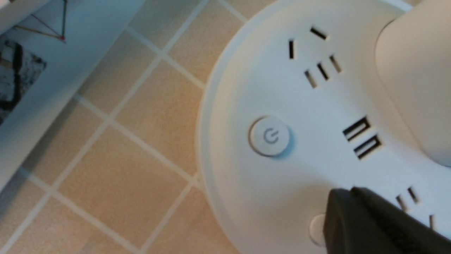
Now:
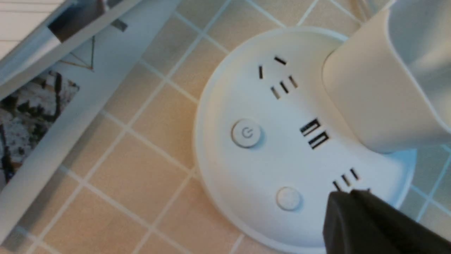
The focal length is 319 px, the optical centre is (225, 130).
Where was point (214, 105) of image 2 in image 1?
[226, 94]
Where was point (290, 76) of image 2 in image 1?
[331, 56]
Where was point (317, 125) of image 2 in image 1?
[366, 125]
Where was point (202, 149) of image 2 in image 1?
[207, 155]
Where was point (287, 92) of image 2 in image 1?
[327, 79]
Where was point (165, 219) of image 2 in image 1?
[158, 240]
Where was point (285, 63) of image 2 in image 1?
[325, 37]
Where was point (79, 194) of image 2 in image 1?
[45, 206]
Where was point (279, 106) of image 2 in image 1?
[315, 98]
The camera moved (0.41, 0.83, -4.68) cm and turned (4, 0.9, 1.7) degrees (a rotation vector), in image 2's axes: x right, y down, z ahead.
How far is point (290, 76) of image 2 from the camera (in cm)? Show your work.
Match in image 1: (331, 56)
Lens distortion: small
Corrected for the turn = (331, 56) rotated by (-4, -0.9, -1.7) degrees = (322, 76)
Parallax in x = 322 - 290 = 32 px
Pixels from centre = 322 - 225 = 97 px
Depth = (focal length * move right - pixels from centre * move ahead) / parallax = (319 * 0.41 - 97 * (-4.68)) / 32 = (130.79 - (-453.96)) / 32 = 584.75 / 32 = 18.3 cm
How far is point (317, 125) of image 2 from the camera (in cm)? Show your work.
Match in image 1: (366, 125)
Lens distortion: small
Corrected for the turn = (366, 125) rotated by (-4, -0.9, -1.7) degrees = (360, 143)
Parallax in x = 360 - 317 = 43 px
Pixels from centre = 360 - 225 = 135 px
Depth = (focal length * move right - pixels from centre * move ahead) / parallax = (319 * 0.41 - 135 * (-4.68)) / 43 = (130.79 - (-631.8)) / 43 = 762.59 / 43 = 17.7 cm
